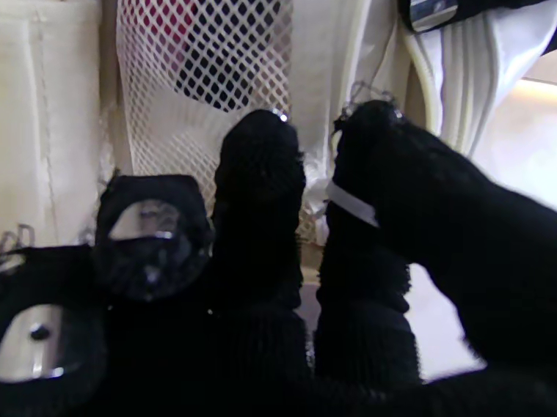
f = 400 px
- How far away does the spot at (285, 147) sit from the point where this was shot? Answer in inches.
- Looks like 4 in.
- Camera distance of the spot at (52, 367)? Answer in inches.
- About 2 in from the camera.
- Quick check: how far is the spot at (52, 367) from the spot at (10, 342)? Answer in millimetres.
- Somewhere around 8 mm.
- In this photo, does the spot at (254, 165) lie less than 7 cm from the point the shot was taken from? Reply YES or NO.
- NO
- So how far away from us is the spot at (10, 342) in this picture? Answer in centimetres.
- About 6 cm.
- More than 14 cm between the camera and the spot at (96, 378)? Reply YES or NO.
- NO
